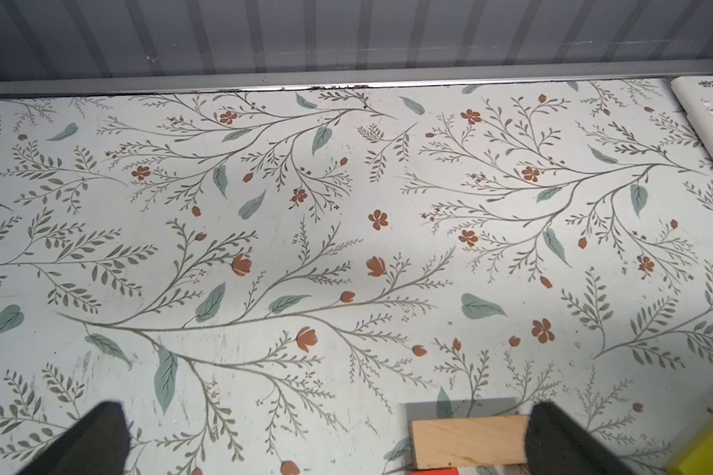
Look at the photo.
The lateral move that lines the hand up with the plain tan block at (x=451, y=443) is 7.8 centimetres to the right.
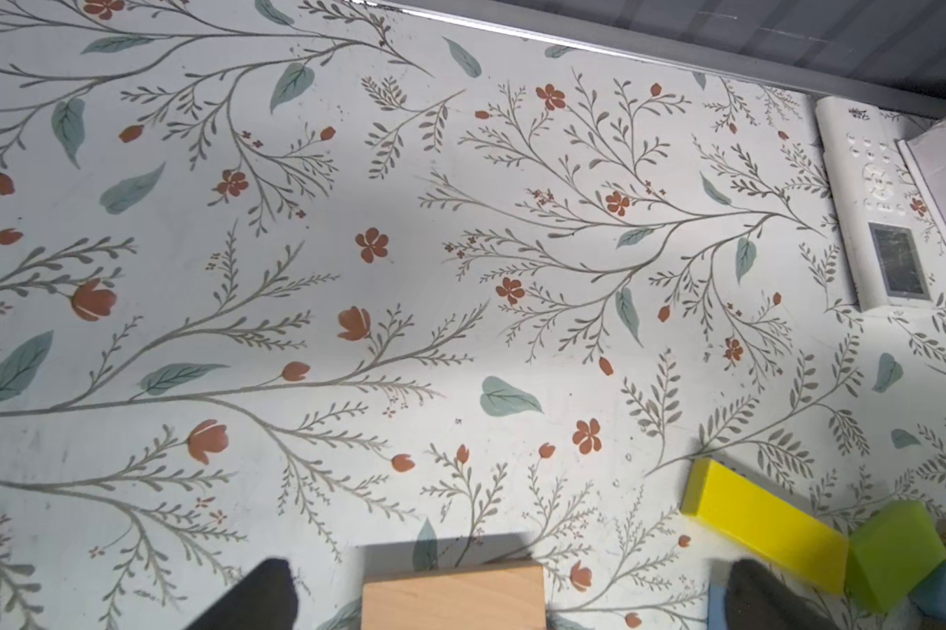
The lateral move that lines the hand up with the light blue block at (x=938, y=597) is 23.4 centimetres to the right.
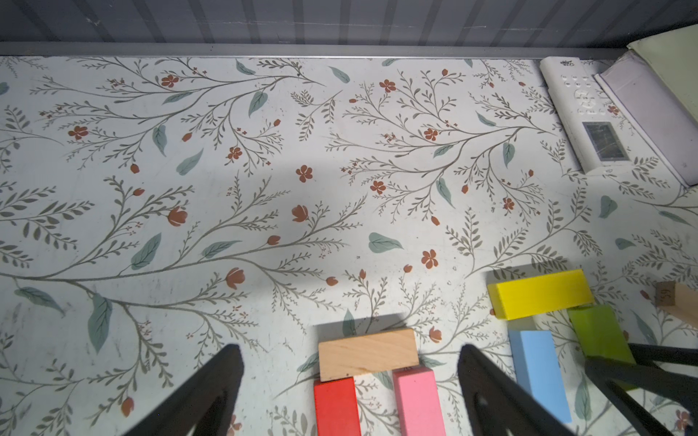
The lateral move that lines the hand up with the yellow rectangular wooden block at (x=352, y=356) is 0.3 centimetres to the right.
